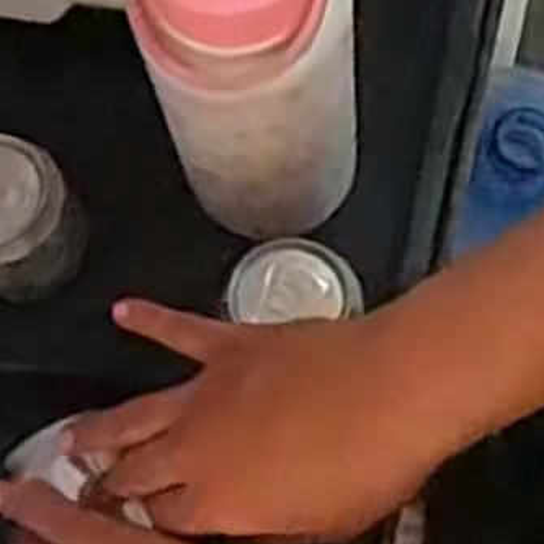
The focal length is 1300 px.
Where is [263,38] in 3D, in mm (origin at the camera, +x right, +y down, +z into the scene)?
(-3, -86, 486)

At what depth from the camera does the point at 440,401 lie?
1.488 feet

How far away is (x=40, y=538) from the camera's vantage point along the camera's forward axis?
557 mm

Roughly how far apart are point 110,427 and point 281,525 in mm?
104

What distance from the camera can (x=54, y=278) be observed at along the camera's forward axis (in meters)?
0.664

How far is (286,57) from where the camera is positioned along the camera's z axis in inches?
19.63

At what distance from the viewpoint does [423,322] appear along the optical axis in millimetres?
454

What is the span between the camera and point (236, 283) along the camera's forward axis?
0.590 meters

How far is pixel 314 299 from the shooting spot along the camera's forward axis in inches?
23.44

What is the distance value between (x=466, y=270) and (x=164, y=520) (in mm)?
169

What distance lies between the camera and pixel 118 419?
55.6 centimetres

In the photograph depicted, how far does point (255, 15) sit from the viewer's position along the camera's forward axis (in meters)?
0.477

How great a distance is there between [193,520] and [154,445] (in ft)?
0.116

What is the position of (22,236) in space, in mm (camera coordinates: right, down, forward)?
(-119, -17, 616)

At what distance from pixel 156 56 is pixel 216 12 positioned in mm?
44

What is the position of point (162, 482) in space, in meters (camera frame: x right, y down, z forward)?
(-0.045, 0.087, 0.532)
